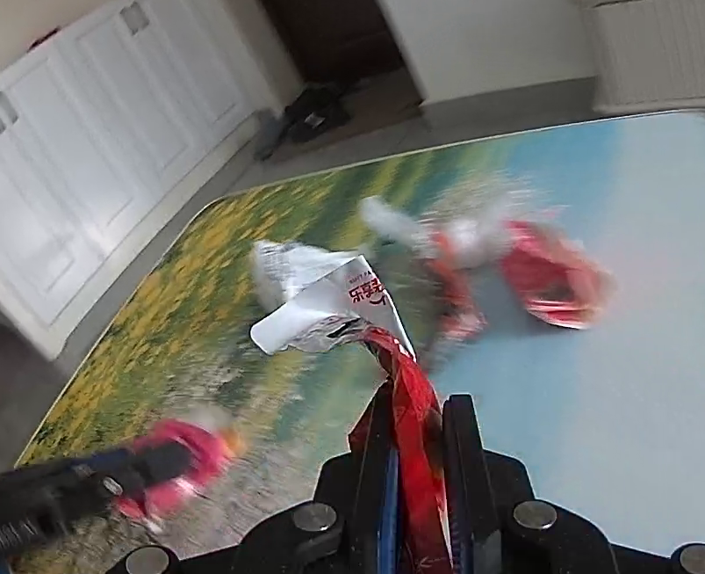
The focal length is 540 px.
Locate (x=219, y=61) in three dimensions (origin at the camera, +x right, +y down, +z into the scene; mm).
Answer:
(-642, -1034, 2308)

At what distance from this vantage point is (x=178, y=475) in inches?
8.61

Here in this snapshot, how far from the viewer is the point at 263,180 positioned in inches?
79.07

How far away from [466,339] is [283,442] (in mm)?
122

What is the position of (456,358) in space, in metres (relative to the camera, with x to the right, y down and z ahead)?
(0.056, 0.039, 0.289)

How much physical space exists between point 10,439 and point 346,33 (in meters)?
2.160

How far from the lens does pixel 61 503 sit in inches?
6.59

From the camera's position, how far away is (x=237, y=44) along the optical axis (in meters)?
2.260

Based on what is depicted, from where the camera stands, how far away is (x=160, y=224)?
84.55 inches

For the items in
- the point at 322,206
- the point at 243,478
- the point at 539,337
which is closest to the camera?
the point at 539,337

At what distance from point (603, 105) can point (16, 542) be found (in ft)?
3.909

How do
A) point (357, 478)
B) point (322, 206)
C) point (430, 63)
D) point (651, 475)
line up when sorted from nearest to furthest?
1. point (357, 478)
2. point (651, 475)
3. point (322, 206)
4. point (430, 63)

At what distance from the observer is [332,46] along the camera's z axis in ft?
7.615

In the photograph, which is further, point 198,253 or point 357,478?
point 198,253

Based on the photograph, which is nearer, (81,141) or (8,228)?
(8,228)

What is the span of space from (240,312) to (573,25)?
119.5 centimetres

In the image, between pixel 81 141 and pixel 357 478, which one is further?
pixel 81 141

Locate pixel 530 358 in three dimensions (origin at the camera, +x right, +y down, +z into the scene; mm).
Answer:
(90, 37, 264)

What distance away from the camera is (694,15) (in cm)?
76.9

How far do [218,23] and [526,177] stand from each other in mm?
2274

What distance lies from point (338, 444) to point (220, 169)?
7.356 feet

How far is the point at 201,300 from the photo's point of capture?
0.489 meters

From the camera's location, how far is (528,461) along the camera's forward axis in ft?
0.732
